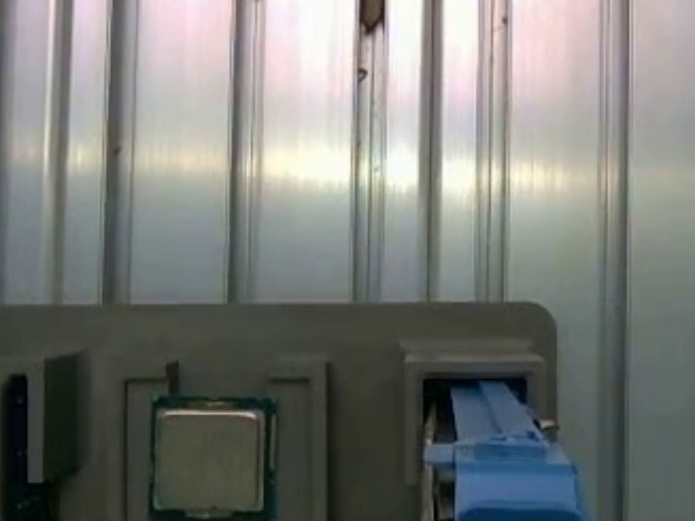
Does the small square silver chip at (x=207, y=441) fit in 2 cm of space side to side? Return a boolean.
false
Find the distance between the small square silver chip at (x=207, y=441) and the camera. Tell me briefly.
I'd estimate 25 cm.
